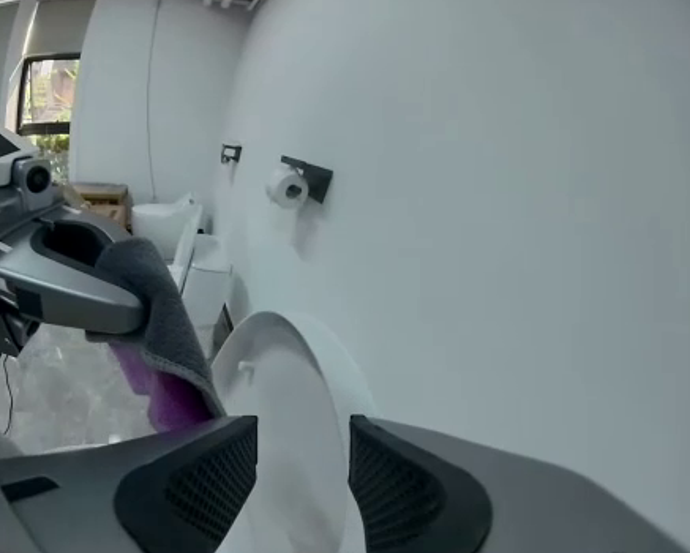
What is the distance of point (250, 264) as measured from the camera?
43.56 inches

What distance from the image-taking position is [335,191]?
615 millimetres

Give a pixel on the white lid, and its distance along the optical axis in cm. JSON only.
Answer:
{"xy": [289, 416], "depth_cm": 21.2}

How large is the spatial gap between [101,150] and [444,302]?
3.006 m

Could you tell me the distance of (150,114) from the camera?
1.623 m

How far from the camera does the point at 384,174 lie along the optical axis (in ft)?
1.617

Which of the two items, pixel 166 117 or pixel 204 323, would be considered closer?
pixel 204 323

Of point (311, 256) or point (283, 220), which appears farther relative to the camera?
point (283, 220)

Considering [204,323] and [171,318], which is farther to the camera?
[204,323]

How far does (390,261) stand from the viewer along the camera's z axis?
1.552 feet

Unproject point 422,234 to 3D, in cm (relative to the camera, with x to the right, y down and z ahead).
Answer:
(13.6, -7.4, 42.2)

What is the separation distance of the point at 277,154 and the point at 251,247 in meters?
0.449

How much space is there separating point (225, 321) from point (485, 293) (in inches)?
60.27

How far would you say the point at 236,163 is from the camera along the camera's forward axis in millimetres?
1452

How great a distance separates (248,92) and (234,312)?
1508mm

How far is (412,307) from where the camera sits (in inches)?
16.80

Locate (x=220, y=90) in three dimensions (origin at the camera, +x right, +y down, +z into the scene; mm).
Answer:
(-1142, -1908, 1881)

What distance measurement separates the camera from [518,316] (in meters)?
0.296
